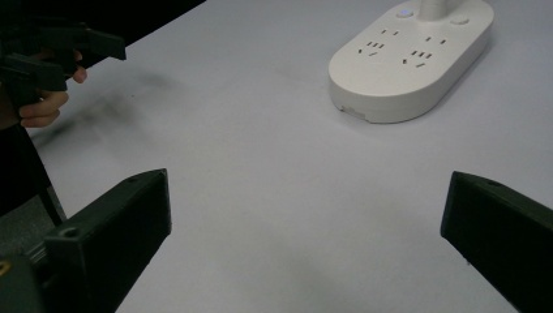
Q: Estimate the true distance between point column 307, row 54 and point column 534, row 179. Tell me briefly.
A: About 0.250 m.
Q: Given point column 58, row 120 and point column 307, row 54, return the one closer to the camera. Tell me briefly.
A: Point column 307, row 54, by the look of it.
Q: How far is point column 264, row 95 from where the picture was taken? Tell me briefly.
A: Maybe 0.309 m.
